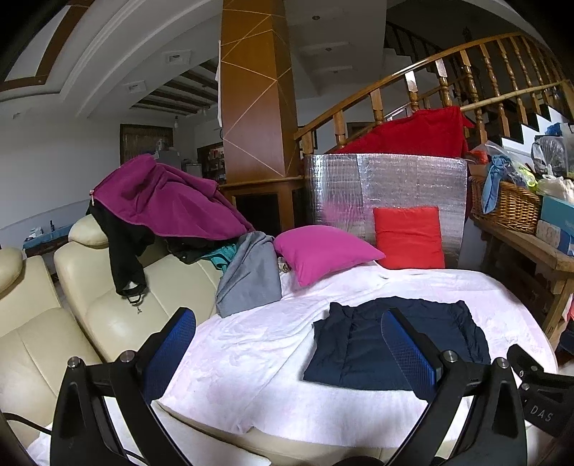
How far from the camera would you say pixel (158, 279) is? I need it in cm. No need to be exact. Somewhere near 61 centimeters.
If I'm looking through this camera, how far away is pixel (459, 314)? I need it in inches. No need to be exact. I'd say 18 inches.
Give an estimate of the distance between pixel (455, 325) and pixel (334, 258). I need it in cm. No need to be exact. About 49 centimeters apart.
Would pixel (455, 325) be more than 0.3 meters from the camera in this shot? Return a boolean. True
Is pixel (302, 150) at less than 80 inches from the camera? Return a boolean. True
